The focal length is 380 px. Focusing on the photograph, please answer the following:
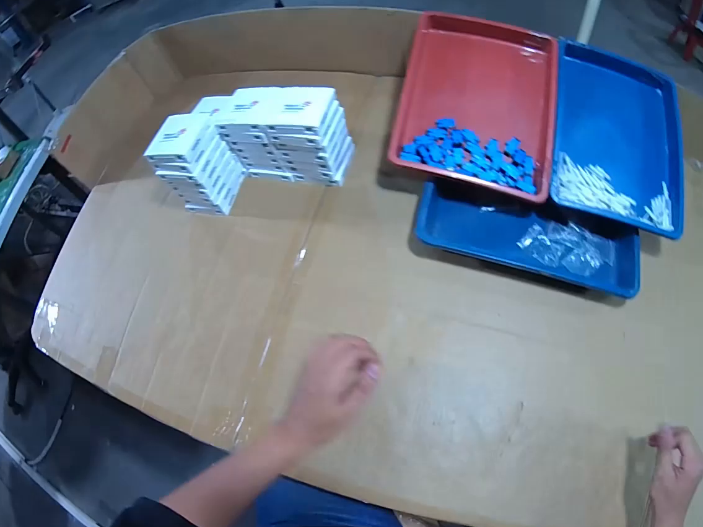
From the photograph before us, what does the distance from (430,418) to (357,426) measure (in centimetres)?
9.6

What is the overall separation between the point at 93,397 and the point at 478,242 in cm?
162.7

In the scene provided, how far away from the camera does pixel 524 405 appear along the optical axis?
44.8cm

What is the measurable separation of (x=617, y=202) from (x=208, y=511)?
695mm

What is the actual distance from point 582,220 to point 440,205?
23.8 cm

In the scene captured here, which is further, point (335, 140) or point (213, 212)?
point (213, 212)

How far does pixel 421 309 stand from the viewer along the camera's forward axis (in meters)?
0.53

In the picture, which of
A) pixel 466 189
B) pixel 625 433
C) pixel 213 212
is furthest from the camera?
pixel 213 212

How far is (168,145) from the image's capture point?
0.51m

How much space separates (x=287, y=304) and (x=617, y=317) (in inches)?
20.00

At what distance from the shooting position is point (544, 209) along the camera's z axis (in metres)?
0.56

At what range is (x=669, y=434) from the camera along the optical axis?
11.89 inches

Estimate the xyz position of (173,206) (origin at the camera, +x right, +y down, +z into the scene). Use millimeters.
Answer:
(-338, -117, 670)

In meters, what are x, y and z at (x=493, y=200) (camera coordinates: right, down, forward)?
(0.222, -0.103, 0.567)

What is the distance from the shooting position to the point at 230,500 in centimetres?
33.7

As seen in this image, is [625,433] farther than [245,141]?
No

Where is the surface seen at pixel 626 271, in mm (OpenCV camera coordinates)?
(417, -2, 474)

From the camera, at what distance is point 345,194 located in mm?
624

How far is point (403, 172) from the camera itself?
0.64 meters

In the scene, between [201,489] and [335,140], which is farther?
[335,140]

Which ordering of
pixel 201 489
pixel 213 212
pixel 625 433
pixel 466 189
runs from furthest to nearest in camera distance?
pixel 213 212 > pixel 466 189 > pixel 625 433 > pixel 201 489

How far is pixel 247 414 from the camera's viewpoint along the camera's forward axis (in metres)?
0.49

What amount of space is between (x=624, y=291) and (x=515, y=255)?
0.18 meters
